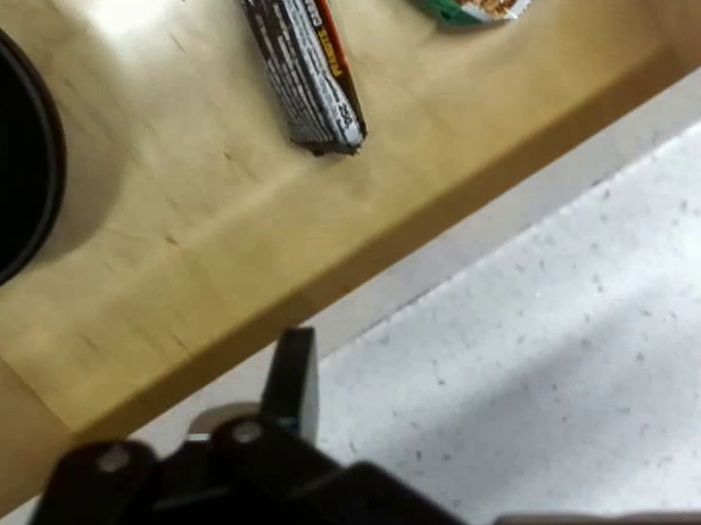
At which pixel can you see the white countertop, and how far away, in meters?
(590, 318), 0.207 meters

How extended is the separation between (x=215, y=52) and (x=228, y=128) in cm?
3.3

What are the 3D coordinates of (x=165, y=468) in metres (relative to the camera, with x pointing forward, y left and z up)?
(0.113, 0.027, -0.031)

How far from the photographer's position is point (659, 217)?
0.651 feet

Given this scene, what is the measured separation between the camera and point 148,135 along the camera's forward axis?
1.110ft

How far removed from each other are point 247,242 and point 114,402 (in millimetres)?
107

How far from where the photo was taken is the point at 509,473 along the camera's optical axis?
22.3 cm

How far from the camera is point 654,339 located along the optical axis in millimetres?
210

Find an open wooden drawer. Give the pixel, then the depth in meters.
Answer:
(176, 257), 0.357 meters

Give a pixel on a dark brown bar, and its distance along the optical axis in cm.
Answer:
(294,29), 29.7 cm

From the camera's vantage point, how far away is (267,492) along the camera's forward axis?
9.9 cm

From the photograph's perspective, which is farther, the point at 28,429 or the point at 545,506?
the point at 28,429

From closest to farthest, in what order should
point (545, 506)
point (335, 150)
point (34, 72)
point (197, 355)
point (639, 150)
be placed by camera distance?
point (639, 150) → point (545, 506) → point (34, 72) → point (335, 150) → point (197, 355)

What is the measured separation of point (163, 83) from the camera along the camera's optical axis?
13.04 inches

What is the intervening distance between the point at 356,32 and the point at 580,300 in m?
0.17

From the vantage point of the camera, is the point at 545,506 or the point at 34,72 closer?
the point at 545,506

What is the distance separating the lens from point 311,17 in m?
0.30

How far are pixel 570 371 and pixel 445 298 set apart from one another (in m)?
0.04

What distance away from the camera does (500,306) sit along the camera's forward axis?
205 mm

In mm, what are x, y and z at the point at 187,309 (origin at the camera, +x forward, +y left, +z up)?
(365, 78, -23)
